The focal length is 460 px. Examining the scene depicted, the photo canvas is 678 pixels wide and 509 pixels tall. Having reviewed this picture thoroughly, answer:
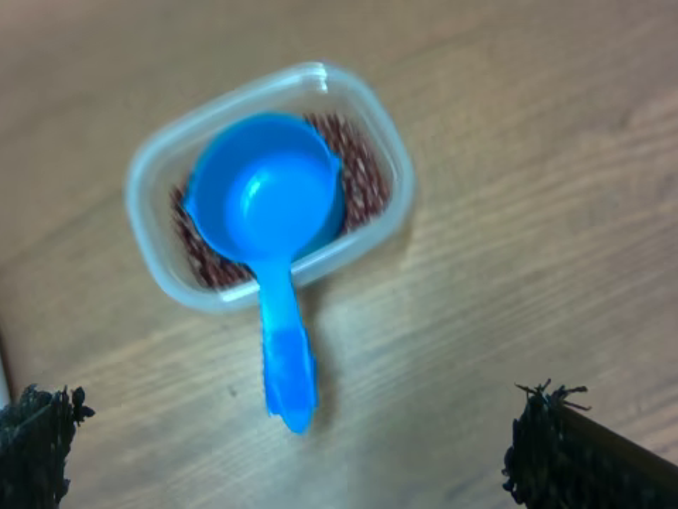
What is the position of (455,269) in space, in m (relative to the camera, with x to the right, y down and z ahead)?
(0.078, 0.010, 0.319)

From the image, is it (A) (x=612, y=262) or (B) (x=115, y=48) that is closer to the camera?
(A) (x=612, y=262)

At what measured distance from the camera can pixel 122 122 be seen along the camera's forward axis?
35.5cm

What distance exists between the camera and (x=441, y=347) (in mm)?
307

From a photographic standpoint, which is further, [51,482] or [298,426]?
[298,426]

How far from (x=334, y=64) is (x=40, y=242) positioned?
0.876ft

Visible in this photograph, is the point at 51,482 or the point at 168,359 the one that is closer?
the point at 51,482

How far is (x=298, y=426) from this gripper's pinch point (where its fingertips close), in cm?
13.6

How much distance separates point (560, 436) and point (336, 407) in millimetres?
228

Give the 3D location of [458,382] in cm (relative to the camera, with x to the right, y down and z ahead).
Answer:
(7.6, 8.2, 30.2)

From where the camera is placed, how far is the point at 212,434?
29.8 cm

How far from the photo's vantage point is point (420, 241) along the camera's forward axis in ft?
1.06

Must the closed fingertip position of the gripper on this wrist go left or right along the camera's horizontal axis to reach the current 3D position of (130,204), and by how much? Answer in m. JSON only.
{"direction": "left", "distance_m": 0.114}

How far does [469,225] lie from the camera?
0.33m

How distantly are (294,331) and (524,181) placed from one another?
0.20 metres

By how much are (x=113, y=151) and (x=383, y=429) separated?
0.29 metres

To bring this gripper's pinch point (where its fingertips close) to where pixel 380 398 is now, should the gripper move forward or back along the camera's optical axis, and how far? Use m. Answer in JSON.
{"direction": "forward", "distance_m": 0.206}

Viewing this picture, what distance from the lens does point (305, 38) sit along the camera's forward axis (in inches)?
14.41

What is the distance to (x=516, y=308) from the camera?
0.31 metres

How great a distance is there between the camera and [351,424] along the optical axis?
11.70 inches

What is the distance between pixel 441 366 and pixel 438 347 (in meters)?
0.01

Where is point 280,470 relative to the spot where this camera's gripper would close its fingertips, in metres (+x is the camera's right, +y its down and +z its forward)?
(-0.029, 0.104, 0.197)

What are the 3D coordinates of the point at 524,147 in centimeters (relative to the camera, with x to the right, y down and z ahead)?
(13.1, -7.6, 33.8)

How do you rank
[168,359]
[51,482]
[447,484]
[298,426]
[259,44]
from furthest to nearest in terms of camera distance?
[259,44]
[168,359]
[447,484]
[298,426]
[51,482]

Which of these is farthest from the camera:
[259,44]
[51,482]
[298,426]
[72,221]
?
[259,44]

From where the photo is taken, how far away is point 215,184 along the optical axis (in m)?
0.28

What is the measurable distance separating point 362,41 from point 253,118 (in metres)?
0.15
